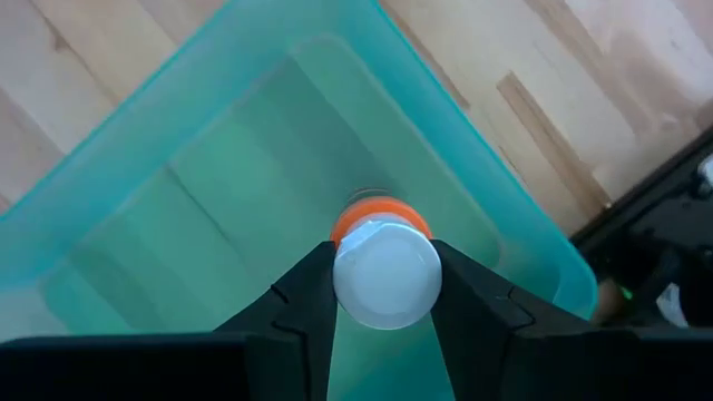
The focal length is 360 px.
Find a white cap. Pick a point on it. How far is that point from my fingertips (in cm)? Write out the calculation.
Where the fingertips would meet: pixel (389, 259), depth: about 10.9 cm
White cap: pixel (387, 262), depth: about 8.9 cm
Ahead = object depth - fingertip depth = 8.9 - 10.9 = -2.0 cm
Right of the fingertips: about -0.3 cm
Down from the fingertips: about -0.3 cm
Total distance = sqrt(ahead^2 + right^2 + down^2) = sqrt((-2.0)^2 + (-0.3)^2 + (-0.3)^2) = 2.0 cm
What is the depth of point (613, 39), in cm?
19.6
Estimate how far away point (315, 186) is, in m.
0.207
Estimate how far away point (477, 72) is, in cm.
19.9
